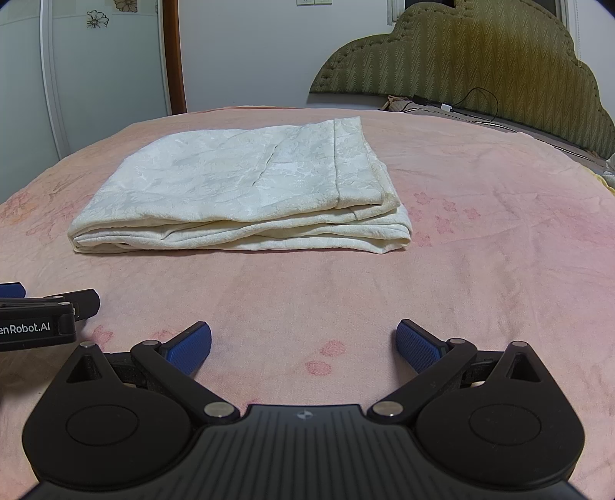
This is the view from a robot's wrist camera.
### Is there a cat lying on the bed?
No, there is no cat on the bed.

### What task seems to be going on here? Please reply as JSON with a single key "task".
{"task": "folding a white cloth on a bed"}

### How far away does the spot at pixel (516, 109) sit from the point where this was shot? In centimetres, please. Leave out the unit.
114

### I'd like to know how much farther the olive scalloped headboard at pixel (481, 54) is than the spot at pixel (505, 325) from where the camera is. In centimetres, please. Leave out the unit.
87

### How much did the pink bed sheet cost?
I can't tell what the sheet cost from a photo.

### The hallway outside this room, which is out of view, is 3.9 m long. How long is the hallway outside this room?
The hallway is 3.9 m long.

